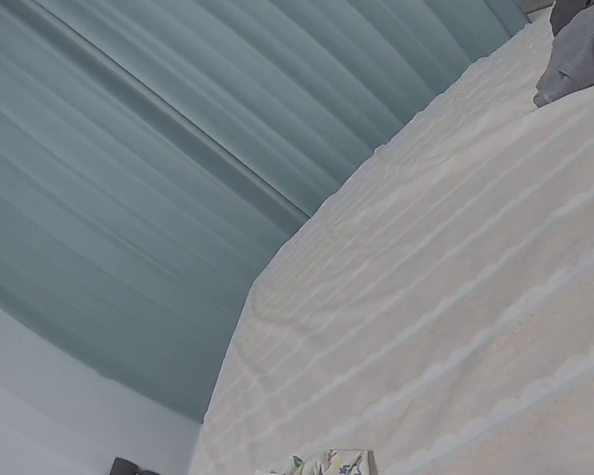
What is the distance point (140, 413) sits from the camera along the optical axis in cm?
210.5

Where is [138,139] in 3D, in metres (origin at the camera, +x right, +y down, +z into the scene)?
(-0.719, -0.454, 1.601)

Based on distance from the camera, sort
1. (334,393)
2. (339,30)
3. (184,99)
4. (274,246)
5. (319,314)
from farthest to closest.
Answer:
(274,246), (184,99), (339,30), (319,314), (334,393)

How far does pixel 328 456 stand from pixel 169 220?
1613 millimetres

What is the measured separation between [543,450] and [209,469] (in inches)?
27.68

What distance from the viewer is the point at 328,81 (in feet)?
4.689

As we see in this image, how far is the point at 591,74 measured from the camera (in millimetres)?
364

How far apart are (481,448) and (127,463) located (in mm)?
2332

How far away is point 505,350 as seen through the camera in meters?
0.223

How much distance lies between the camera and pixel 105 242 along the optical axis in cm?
181.1

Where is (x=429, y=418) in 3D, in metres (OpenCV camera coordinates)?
(0.106, 0.150, 0.245)

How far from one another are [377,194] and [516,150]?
423 mm

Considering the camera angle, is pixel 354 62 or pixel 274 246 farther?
pixel 274 246

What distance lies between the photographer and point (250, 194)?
164.1 centimetres

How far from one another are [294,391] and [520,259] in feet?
1.284

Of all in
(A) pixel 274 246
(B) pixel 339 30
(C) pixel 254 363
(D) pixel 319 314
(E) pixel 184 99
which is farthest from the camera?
(A) pixel 274 246

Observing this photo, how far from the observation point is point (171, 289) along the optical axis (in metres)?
1.883

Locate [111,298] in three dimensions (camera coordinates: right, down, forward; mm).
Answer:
(-1065, 287, 1938)

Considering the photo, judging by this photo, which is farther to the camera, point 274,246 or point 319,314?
point 274,246

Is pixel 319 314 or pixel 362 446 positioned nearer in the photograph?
pixel 362 446

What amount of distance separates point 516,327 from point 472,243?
0.509ft

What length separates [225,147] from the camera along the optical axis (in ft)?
5.166

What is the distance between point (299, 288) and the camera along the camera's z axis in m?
0.868
